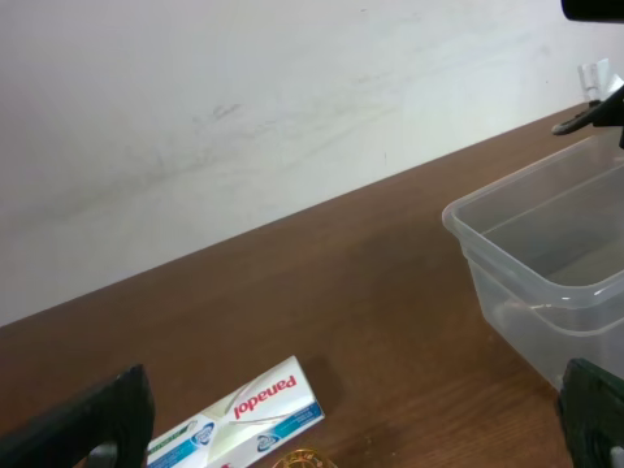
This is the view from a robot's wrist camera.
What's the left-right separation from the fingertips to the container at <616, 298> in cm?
right: 12.5 centimeters
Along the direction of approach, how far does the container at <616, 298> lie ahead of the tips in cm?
9.8 centimeters
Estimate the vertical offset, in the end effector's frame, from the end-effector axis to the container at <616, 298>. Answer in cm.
down: 4.4 centimeters
